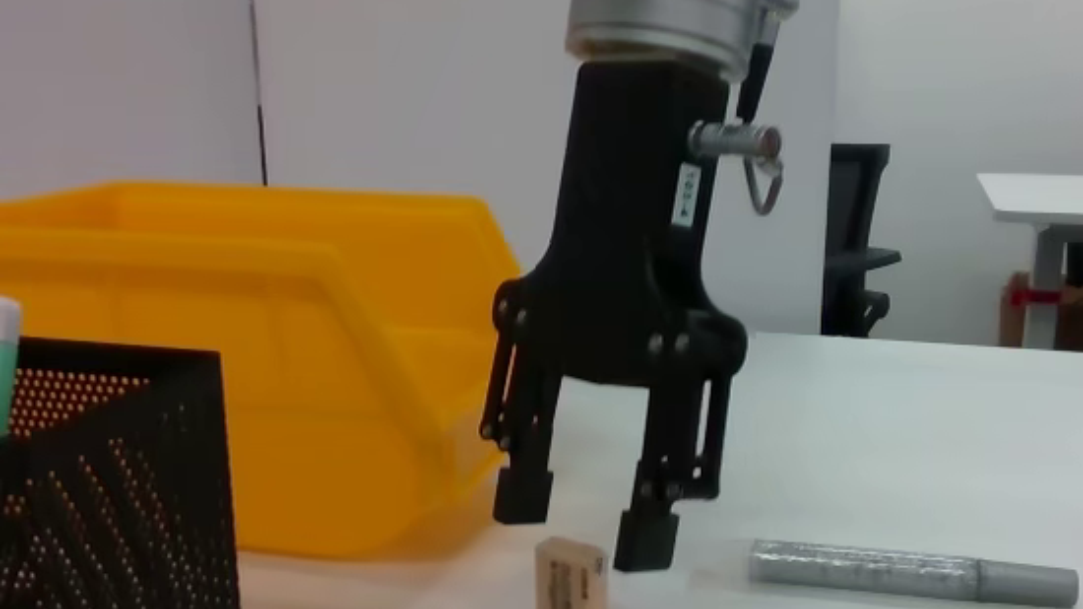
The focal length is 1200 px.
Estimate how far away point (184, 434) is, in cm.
29.0
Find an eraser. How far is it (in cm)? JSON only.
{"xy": [573, 594], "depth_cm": 37.5}
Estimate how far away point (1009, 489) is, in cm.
52.5
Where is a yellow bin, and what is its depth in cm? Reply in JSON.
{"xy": [298, 359], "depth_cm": 41.7}
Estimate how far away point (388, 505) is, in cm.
42.8
